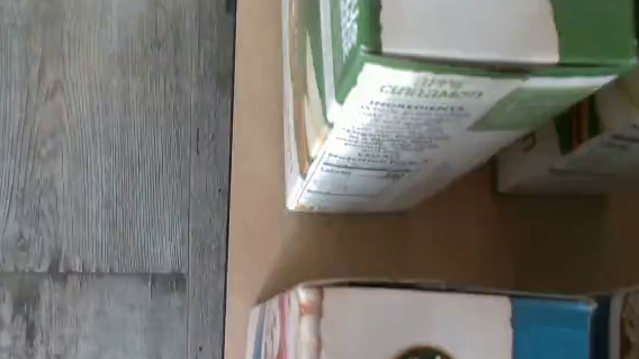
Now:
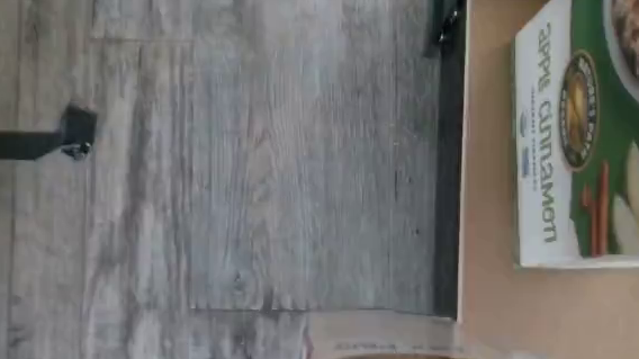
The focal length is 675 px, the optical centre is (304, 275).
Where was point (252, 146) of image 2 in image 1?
[42, 99]
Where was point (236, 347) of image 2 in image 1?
[17, 312]
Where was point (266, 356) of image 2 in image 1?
[50, 322]
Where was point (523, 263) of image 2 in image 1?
[289, 207]
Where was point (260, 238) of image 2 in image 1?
[48, 195]
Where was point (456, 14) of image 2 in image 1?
out of view
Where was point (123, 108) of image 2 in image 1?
out of view
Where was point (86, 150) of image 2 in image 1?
out of view
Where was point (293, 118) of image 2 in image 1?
[87, 71]
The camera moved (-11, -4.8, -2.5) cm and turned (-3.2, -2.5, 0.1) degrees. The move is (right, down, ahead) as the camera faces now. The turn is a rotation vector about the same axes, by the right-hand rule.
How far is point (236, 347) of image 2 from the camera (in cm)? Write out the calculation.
In image 1: (17, 312)
Lens distortion: small
With the camera's turn undone = (17, 312) rotated by (3.2, 2.5, -0.1) degrees = (52, 274)
Shift in x = 52 - 236 = -184 px
Pixels from centre = 52 - 304 = -252 px
Depth = (focal length · move right - pixels from centre · move ahead) / shift = (675 · (-11) - (-252) · (-2.5)) / (-184) = (-7425 - 630) / (-184) = -8055 / (-184) = 43.8 cm
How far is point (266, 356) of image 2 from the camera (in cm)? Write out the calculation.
In image 1: (50, 322)
Lens distortion: small
With the camera's turn undone = (50, 322) rotated by (3.2, 2.5, -0.1) degrees = (84, 284)
Shift in x = 84 - 266 = -182 px
Pixels from centre = 84 - 304 = -220 px
Depth = (focal length · move right - pixels from centre · move ahead) / shift = (675 · (-11) - (-220) · (-2.5)) / (-182) = (-7425 - 550) / (-182) = -7975 / (-182) = 43.8 cm
